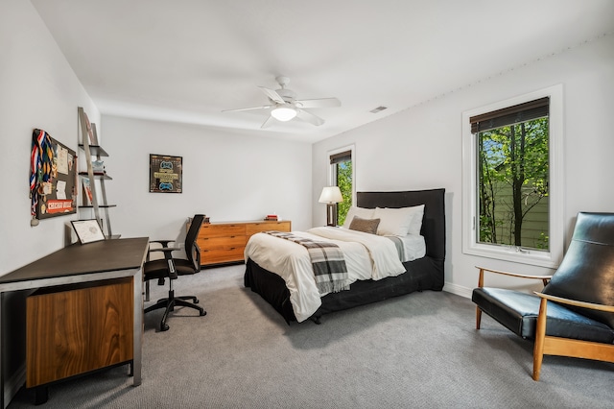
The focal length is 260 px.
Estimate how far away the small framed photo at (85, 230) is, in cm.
278.2
